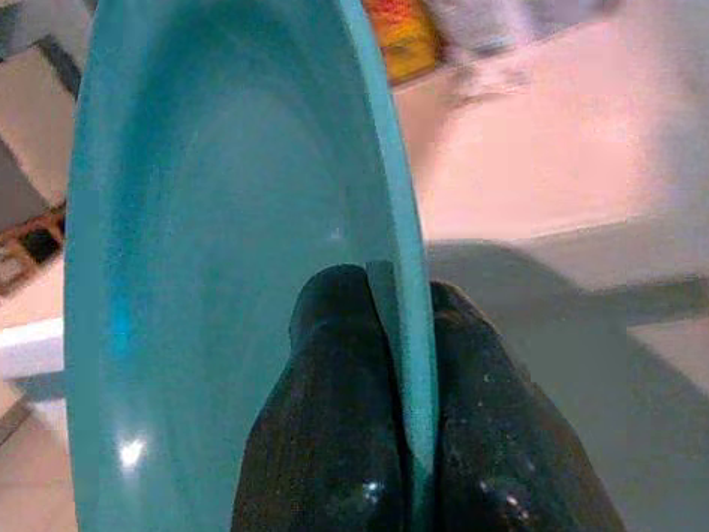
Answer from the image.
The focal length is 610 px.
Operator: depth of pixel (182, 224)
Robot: 7.1 inches from the camera.
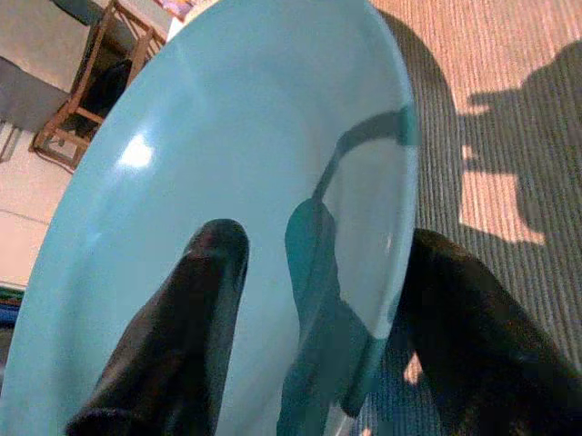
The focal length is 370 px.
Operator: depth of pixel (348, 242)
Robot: 3.5 inches from the camera.
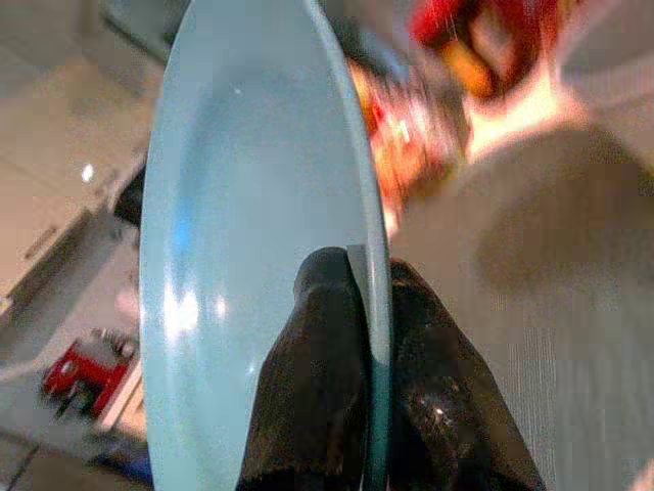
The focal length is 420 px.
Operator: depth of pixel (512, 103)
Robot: 14.5 inches from the camera.
